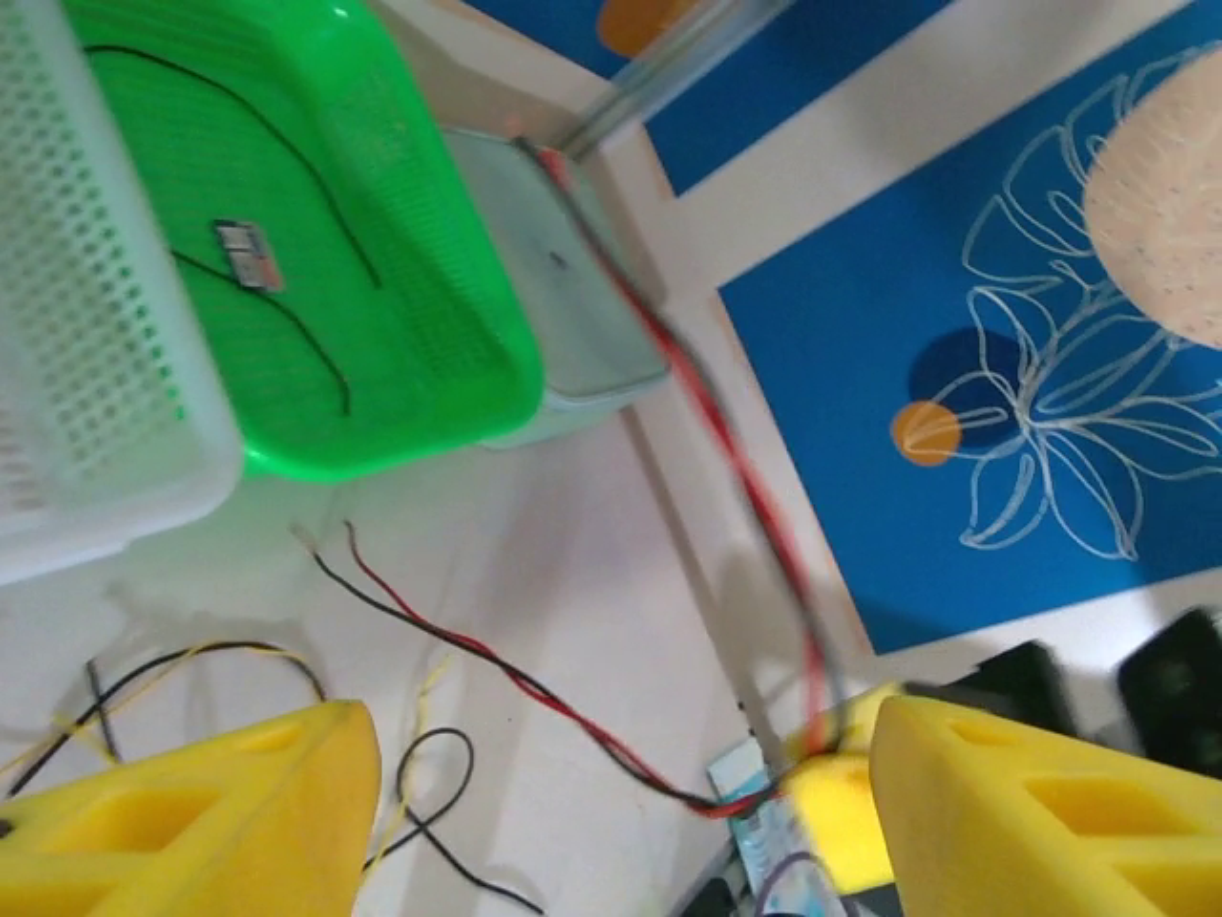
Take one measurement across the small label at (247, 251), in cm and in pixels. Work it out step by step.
Physical size: about 5.4 cm
Edge pixels: (235, 221), (264, 291)
Size in pixels = sqrt((264 - 235)^2 + (291 - 221)^2) = 76 px
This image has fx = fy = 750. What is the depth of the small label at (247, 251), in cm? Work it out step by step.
Distance = focal length * physical size / size in pixels = 750 * 5.4 / 76 = 53.3 cm
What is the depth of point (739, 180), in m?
0.781
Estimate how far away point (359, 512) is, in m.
0.506
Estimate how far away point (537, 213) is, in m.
0.663
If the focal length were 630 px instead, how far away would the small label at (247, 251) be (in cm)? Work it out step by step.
Distance = focal length * physical size / size in pixels = 630 * 5.4 / 76 = 44.8 cm
